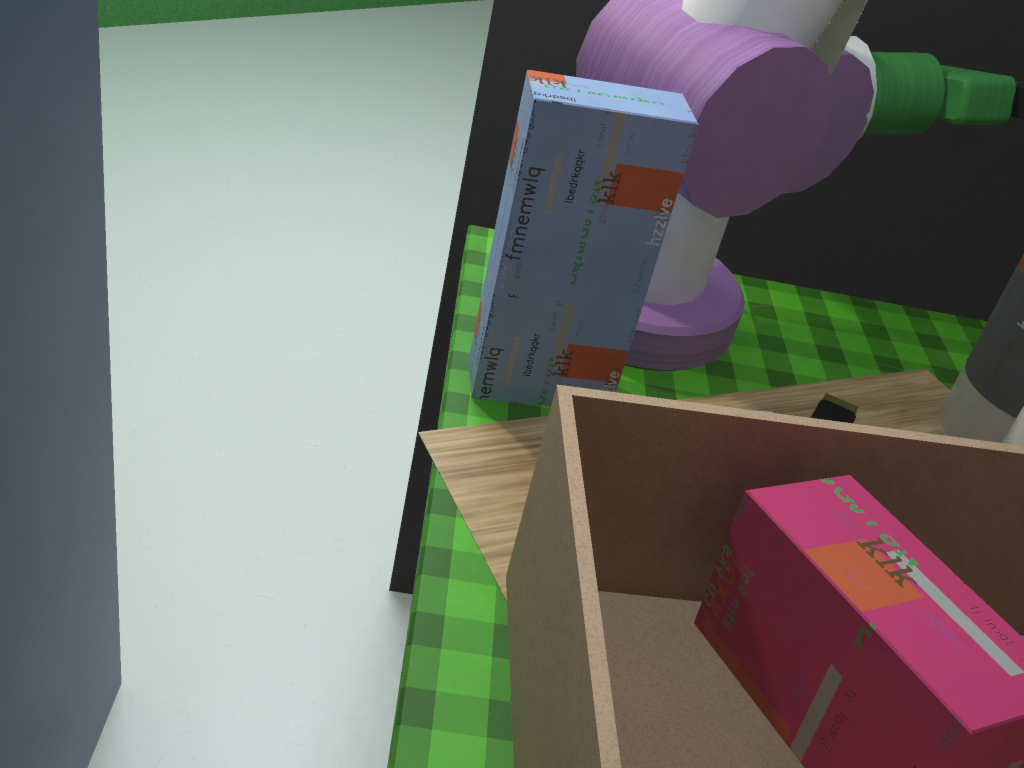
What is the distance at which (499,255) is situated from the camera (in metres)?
0.597

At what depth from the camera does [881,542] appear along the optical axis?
0.435 meters

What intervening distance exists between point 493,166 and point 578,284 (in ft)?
1.438

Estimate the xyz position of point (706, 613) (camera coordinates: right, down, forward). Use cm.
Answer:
(8.6, 10.1, 47.9)

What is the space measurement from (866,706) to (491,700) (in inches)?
6.38

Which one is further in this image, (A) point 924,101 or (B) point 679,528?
(A) point 924,101

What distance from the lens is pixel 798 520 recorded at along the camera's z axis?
437 mm

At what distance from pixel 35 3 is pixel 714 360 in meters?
0.475

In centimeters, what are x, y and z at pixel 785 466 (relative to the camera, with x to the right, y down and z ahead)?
(12.4, 3.7, 49.4)

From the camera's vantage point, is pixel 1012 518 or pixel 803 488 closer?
pixel 803 488

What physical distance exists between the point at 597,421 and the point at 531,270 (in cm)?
14.9

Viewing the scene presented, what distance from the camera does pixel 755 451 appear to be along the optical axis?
0.487 m

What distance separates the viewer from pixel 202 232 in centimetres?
194.4

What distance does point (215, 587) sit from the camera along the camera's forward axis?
130.7cm

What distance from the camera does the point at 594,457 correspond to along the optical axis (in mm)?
486

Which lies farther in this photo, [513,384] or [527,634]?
[513,384]

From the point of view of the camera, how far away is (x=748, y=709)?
1.629ft

